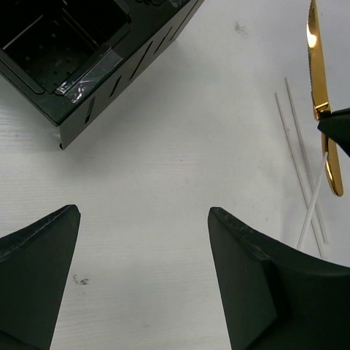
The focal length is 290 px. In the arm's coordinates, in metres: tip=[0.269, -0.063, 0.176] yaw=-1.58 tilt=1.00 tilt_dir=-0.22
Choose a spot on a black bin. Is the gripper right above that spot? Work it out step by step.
Black bin: pixel (69, 80)
Going straight down, the gripper lands at: (103, 206)
Error right in the picture ≈ -0.039 m
Error up in the picture ≈ 0.079 m
Picture right, in the arm's axes = (cos(yaw), sin(yaw)) = (cos(-1.58), sin(-1.58)) = (-0.009, -1.000)
Picture up, in the arm's axes = (-sin(yaw), cos(yaw)) = (1.000, -0.009)
Move = error right · picture right + error up · picture up = -0.039 · (-0.009, -1.000) + 0.079 · (1.000, -0.009) = (0.079, 0.038) m
Target = tip + move = (0.269, -0.063) + (0.079, 0.038) = (0.348, -0.025) m
Distance to move = √(0.079² + 0.038²) = 0.088 m
Lined up (within 0.02 m)? 0.088 ≥ 0.02, so no
